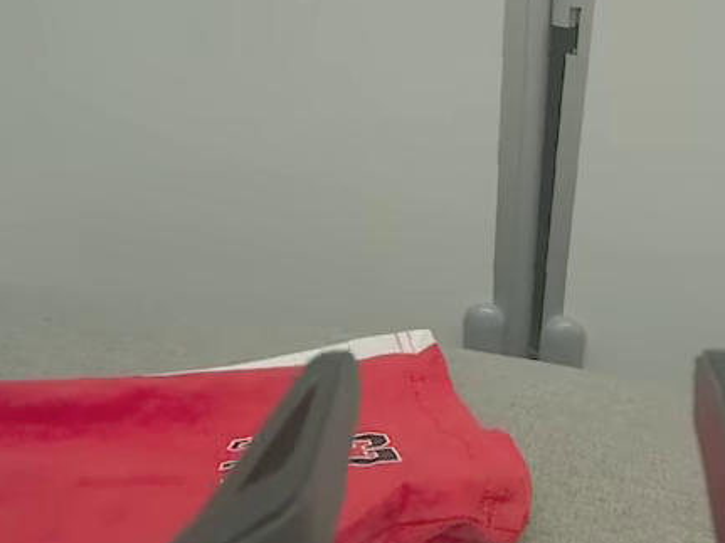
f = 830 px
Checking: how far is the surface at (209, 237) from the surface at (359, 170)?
0.182 meters.
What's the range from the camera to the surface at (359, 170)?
0.769 meters.
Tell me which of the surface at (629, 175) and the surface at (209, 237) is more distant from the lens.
The surface at (209, 237).
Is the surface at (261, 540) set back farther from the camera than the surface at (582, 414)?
No.
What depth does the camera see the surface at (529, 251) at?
0.737 meters.
